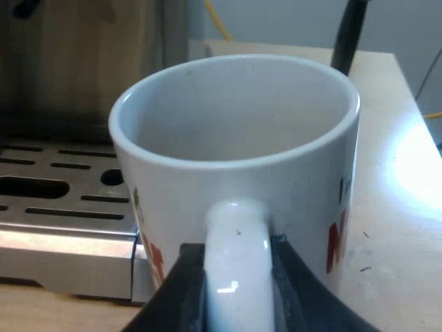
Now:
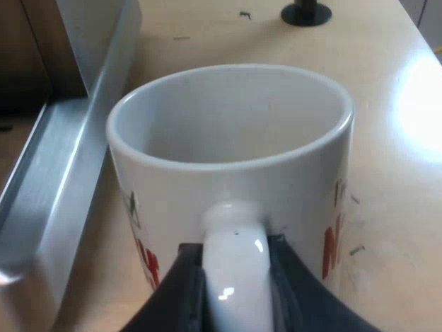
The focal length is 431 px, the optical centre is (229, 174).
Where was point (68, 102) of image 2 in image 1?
hidden
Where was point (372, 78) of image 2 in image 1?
[383, 146]
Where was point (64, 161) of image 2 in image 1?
hidden
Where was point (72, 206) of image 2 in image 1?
hidden
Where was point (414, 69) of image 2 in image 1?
[415, 143]
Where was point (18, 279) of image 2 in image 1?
hidden
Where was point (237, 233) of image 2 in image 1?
moved
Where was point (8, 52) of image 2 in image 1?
hidden
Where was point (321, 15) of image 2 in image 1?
hidden
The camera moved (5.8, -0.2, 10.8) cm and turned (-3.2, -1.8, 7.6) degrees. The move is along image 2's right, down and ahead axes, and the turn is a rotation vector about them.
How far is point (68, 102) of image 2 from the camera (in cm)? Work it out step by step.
In image 1: hidden, so can't triangulate
Depth by eye ~ 26.0 cm
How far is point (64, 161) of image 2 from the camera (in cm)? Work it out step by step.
In image 1: hidden, so can't triangulate
Depth by eye ~ 22.7 cm
